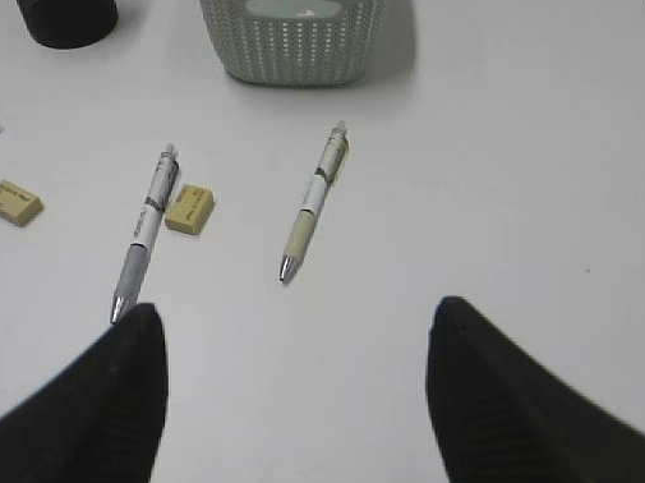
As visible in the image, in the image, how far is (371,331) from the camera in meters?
0.374

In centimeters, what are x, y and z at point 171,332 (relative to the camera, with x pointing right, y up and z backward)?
(-8.9, -5.4, -37.1)

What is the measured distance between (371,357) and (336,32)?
0.232m

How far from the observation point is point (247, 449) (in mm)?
333

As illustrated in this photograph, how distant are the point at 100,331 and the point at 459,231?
23.5 cm

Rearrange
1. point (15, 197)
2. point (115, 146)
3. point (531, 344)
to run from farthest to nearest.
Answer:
1. point (115, 146)
2. point (15, 197)
3. point (531, 344)

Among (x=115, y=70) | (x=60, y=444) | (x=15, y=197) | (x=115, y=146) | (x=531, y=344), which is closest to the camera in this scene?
(x=60, y=444)

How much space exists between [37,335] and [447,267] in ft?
0.827

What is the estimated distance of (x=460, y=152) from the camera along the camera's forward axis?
461 millimetres

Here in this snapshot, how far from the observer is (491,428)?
0.092 meters

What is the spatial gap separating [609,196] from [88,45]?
42.6 cm

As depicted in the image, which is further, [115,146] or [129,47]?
[129,47]

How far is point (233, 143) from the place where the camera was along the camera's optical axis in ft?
1.511

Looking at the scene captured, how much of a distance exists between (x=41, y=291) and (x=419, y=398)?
0.235 metres

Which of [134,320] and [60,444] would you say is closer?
[60,444]

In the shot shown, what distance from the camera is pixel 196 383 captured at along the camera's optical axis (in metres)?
0.353

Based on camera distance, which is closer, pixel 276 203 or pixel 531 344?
pixel 531 344

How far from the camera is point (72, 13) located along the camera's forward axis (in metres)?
0.507

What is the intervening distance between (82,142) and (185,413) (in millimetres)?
227

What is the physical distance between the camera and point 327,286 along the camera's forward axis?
391mm

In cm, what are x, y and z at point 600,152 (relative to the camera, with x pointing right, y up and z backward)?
(20.3, 6.5, -46.4)

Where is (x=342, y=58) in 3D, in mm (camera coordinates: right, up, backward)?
(15, 138, -469)

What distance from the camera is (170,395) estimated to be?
0.349 meters
